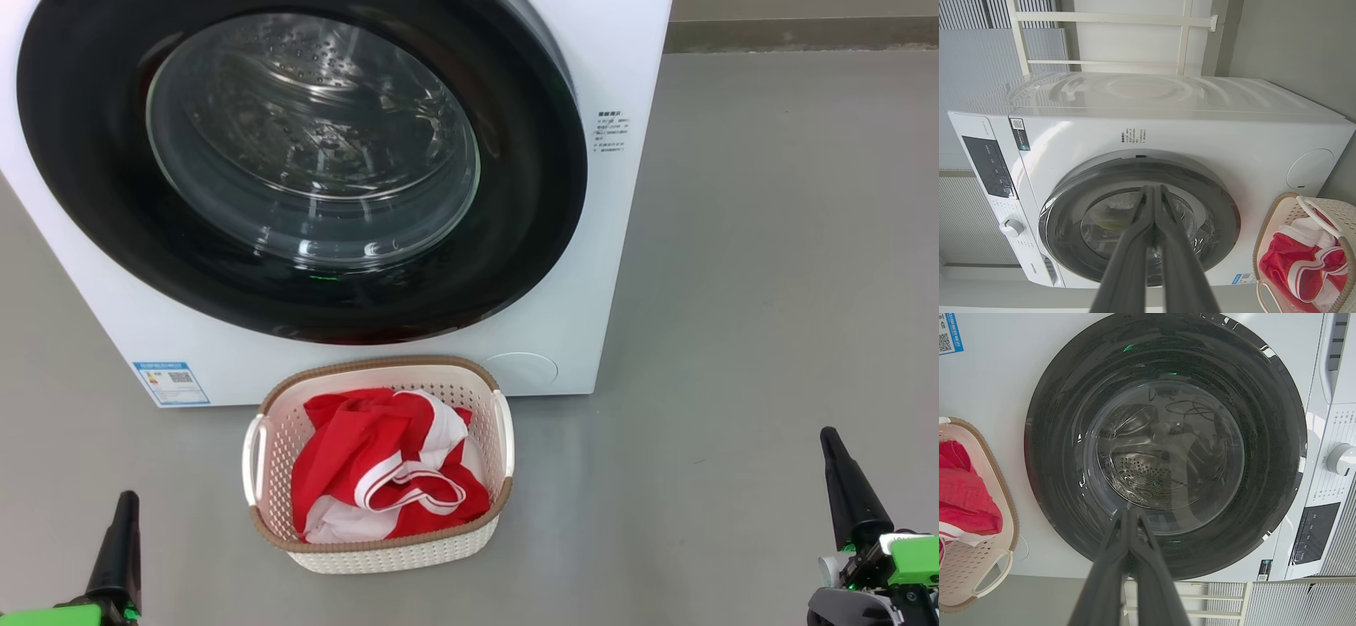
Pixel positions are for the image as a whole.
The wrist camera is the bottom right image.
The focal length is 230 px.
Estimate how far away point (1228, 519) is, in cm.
40.9
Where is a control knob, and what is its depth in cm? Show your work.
Location: (1343, 459)
Opposite edges: (1339, 474), (1349, 444)
Span in pixels = √((1349 - 1339)² + (474 - 444)²) = 32 px
True span ≈ 5.2 cm
Depth = focal length × true span / span in pixels = 230 × 5.2 / 32 = 37.4 cm
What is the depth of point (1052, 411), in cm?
35.5
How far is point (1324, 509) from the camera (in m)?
0.423
